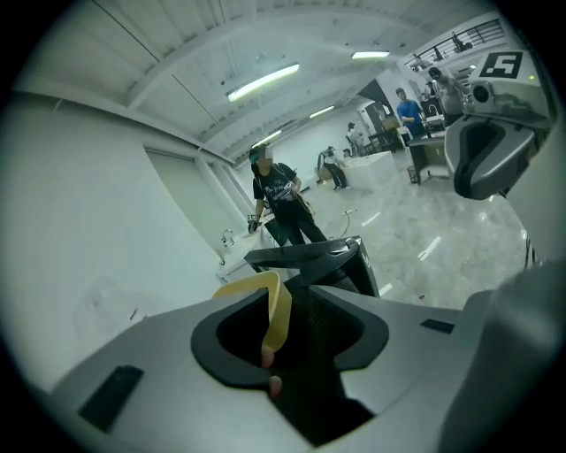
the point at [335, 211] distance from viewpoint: 2743 mm
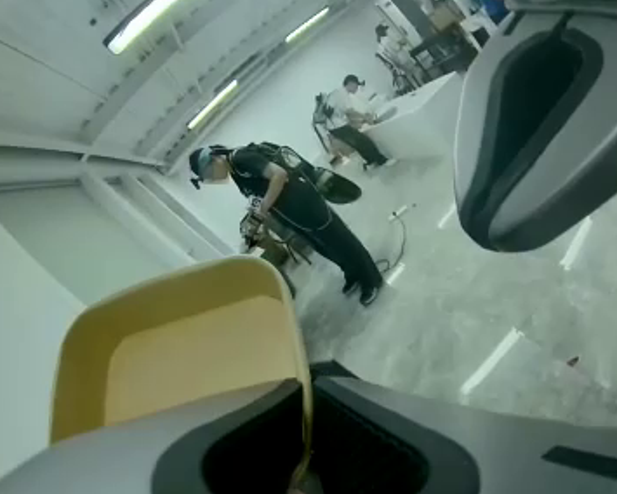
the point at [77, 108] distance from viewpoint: 1837 mm
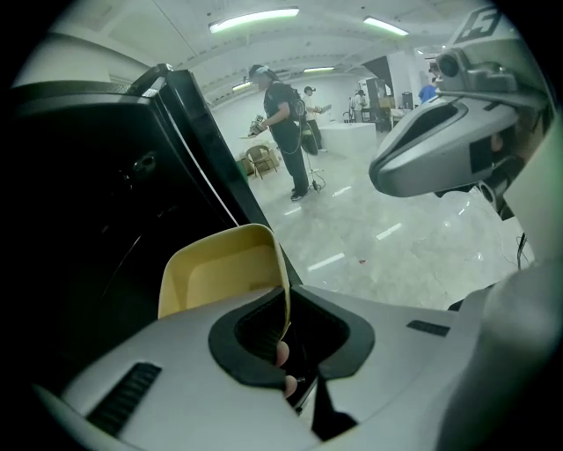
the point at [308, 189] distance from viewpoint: 1916 mm
